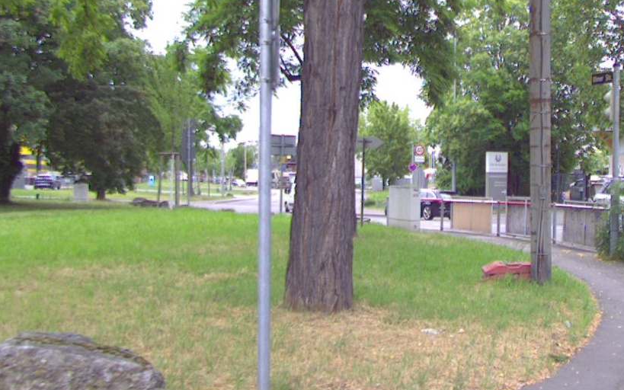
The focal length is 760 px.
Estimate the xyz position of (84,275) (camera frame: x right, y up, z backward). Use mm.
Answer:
(-2812, -968, -9736)

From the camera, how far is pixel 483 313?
7.66 m

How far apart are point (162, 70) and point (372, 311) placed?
22853 millimetres

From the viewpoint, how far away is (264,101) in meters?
4.65

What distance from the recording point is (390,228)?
18.3 m

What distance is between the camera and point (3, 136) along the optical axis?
99.6ft

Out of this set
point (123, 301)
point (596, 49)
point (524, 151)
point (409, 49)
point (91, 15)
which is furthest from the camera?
point (524, 151)

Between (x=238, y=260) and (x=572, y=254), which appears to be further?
(x=572, y=254)

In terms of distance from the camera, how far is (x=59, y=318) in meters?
6.90

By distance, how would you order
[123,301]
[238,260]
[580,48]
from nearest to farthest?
1. [123,301]
2. [238,260]
3. [580,48]

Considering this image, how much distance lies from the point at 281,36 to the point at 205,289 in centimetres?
462

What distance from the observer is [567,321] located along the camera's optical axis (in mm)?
7616

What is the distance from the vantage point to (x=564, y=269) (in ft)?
35.7

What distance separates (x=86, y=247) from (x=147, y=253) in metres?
1.36

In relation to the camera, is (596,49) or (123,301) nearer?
(123,301)

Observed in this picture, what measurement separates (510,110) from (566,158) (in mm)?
6212

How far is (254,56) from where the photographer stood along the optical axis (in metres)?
13.8

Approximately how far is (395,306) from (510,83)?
3553 centimetres

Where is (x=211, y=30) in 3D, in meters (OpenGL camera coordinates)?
(-1.77, 2.83, -13.73)

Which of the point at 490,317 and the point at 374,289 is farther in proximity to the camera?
the point at 374,289

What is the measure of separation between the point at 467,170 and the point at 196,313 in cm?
3962

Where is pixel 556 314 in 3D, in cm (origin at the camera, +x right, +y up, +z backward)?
(257, -120, -774)

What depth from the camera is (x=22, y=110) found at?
81.3ft
